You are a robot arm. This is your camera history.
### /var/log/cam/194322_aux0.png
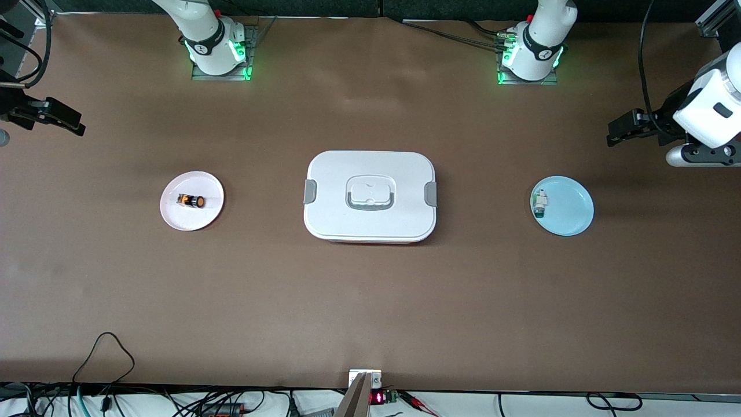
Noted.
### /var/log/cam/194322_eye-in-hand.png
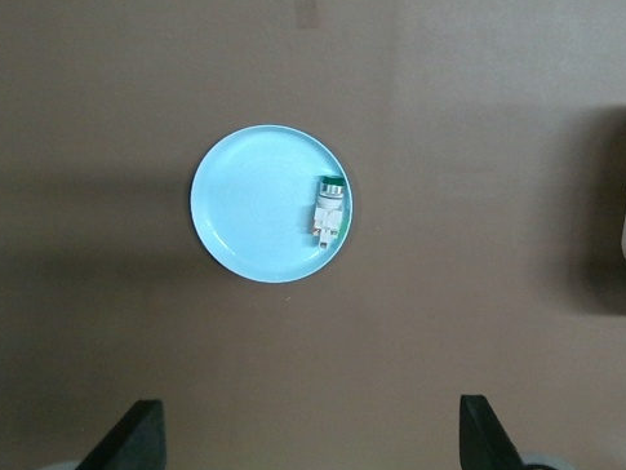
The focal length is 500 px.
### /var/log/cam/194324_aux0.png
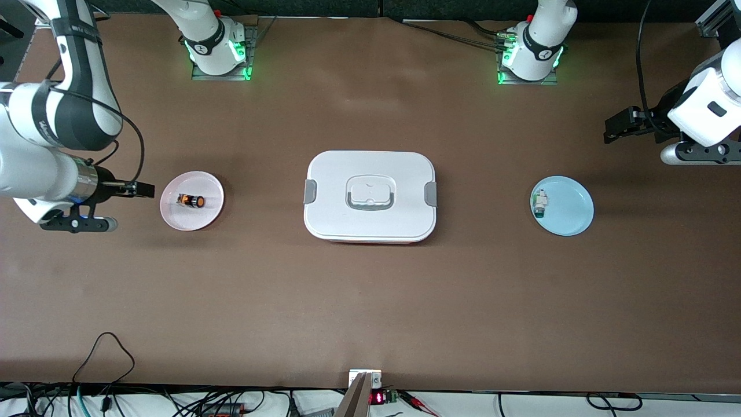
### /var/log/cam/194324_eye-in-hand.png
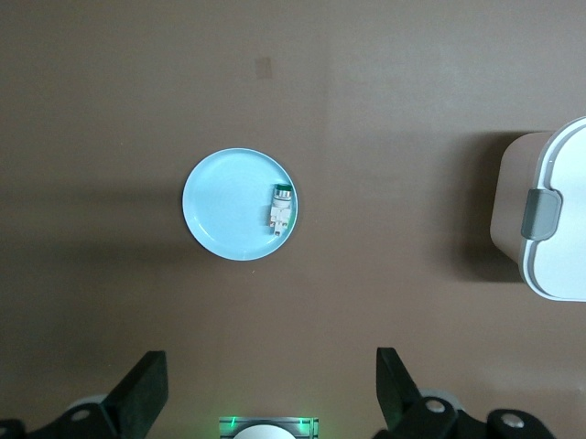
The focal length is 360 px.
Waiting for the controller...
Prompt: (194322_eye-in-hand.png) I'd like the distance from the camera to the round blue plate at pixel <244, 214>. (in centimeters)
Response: 59.6

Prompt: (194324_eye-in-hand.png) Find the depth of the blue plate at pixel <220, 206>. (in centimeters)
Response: 58.4

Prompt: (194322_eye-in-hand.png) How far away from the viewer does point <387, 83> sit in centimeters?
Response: 54.8

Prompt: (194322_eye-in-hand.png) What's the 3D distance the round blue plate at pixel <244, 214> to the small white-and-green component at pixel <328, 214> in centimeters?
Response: 10.5

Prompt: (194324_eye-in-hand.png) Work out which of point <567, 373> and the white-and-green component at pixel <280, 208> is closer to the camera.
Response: white-and-green component at pixel <280, 208>

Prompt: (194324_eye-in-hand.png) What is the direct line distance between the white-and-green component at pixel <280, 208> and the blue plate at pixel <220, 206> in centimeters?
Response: 10.5

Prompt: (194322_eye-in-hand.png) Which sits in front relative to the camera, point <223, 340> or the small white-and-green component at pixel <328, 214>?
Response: small white-and-green component at pixel <328, 214>

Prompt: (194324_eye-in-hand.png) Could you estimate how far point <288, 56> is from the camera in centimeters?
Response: 52.9

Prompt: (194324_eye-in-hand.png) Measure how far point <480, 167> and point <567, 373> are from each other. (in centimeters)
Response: 44.8

